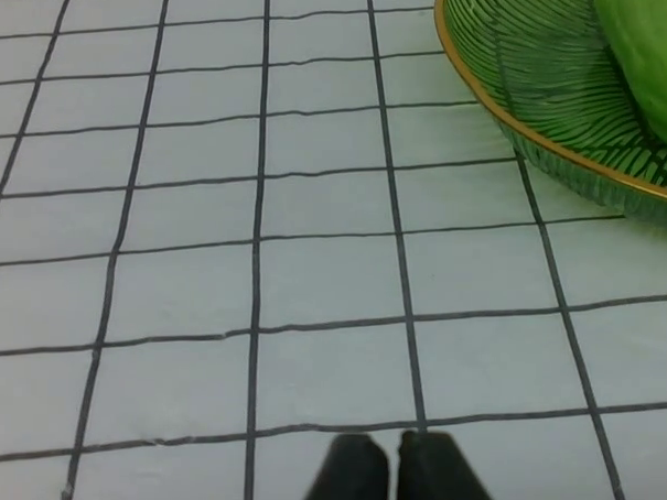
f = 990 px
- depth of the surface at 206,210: 352 mm
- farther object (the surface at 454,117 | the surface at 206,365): the surface at 454,117
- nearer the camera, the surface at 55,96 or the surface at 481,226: the surface at 481,226
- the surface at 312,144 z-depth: 378 mm
